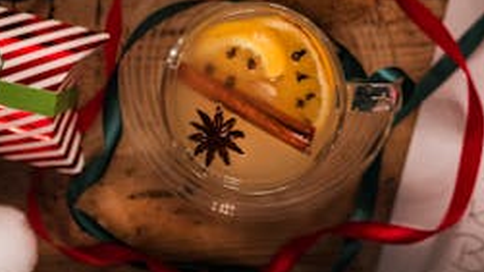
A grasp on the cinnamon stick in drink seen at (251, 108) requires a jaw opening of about 12 mm.
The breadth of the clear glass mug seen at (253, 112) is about 113 mm.
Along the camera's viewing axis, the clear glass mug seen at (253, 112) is 657 mm out.
